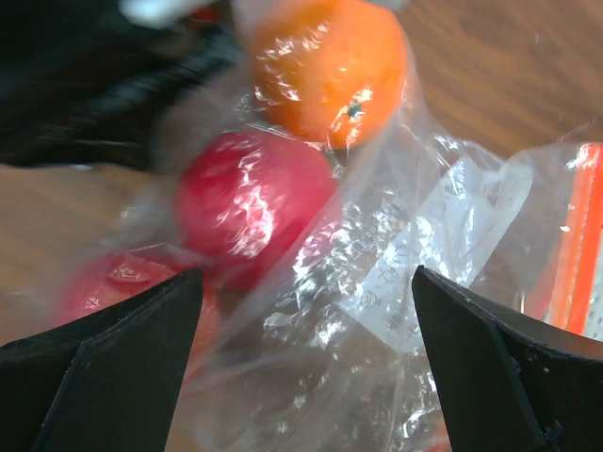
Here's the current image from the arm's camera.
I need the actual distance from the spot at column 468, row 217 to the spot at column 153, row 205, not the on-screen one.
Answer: around 186 mm
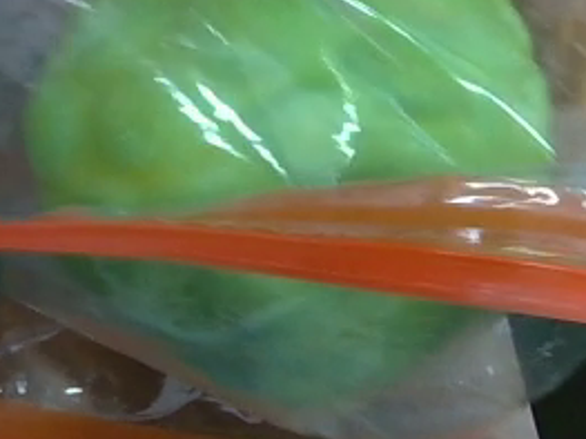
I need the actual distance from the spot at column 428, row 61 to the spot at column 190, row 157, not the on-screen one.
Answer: around 33 mm
